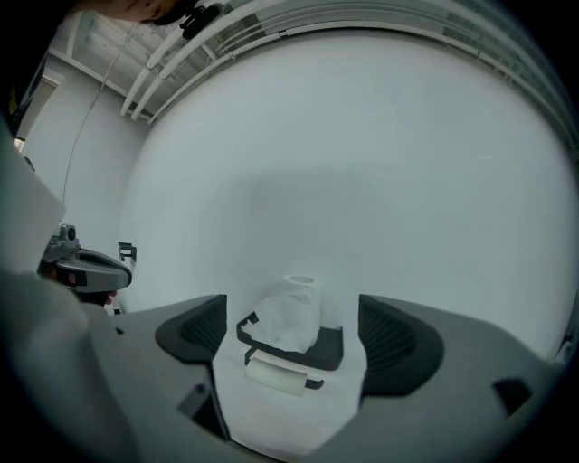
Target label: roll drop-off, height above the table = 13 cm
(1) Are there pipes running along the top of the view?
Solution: Yes, there are pipes.
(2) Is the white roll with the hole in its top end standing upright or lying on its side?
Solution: It is standing upright.
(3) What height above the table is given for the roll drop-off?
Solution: The height given for the roll drop-off is 13 cm.
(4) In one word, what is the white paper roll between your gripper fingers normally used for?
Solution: Wiping
(5) What is the distance between the point at column 327, row 349 and point column 190, row 180, measured point to point?
Solution: 0.603 m.
